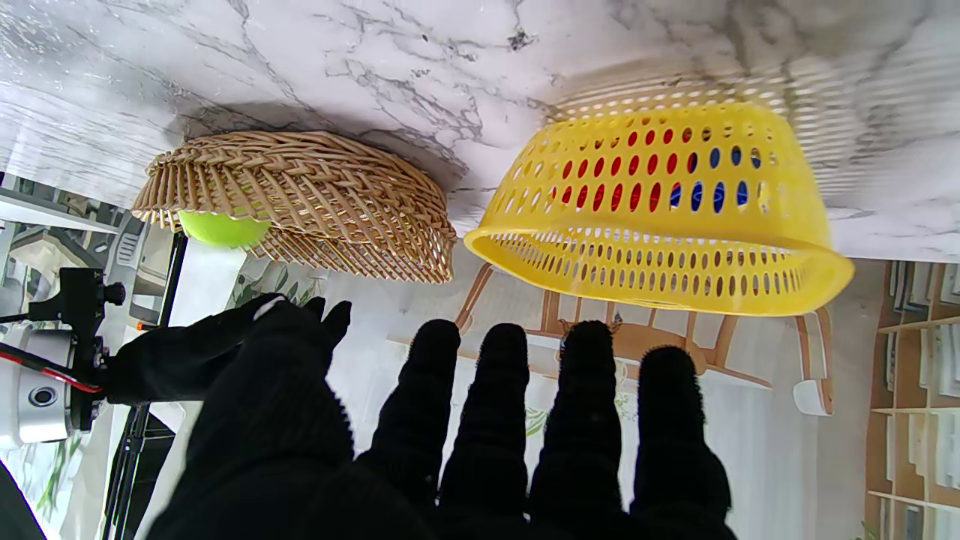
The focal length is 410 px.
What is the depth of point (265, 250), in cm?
48.6
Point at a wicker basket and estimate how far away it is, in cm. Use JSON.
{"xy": [351, 205], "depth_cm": 26.6}
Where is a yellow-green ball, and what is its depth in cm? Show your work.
Location: (225, 231)
Edge pixels: (182, 226), (264, 234)
Size in the image = √((264 - 182)² + (234 - 226)²) = 82 px
Physical size ≈ 7.4 cm
Distance = focal length · physical size / size in the image = 410 · 7.4 / 82 = 37.0 cm
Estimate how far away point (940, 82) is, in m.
0.14
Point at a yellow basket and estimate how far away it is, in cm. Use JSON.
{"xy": [658, 212], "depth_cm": 14.7}
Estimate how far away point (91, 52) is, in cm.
23.2
